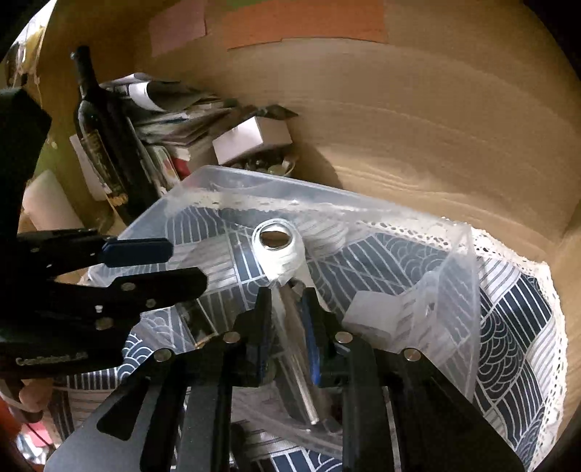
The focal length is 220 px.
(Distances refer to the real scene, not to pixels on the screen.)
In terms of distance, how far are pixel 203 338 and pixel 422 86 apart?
0.311 meters

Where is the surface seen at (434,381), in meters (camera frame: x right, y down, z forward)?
(0.049, 0.046, 0.051)

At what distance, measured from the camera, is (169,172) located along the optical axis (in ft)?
0.871

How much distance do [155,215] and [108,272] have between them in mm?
68

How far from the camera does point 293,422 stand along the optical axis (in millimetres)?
115

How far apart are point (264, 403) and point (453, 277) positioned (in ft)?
0.666

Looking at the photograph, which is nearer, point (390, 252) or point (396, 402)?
point (396, 402)

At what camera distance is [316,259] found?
21.3cm

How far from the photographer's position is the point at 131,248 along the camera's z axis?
12.6 centimetres

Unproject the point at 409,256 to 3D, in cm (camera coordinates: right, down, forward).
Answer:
(12.5, 1.6, 20.1)

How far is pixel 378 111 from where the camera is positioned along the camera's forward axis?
0.664 feet

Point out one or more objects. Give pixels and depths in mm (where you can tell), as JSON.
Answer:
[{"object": "dark wine bottle", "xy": [105, 138], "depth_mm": 187}, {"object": "silver metal cylinder", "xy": [298, 356]}, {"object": "white carton", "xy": [251, 138], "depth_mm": 225}, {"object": "clear plastic box", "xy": [454, 261]}]

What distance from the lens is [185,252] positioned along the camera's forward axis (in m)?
0.229

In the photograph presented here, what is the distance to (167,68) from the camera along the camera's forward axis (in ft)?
0.868

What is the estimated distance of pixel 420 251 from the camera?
0.665 ft

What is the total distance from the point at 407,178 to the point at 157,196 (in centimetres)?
34.7

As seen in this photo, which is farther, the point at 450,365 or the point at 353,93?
the point at 353,93

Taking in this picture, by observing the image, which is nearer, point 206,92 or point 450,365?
point 450,365
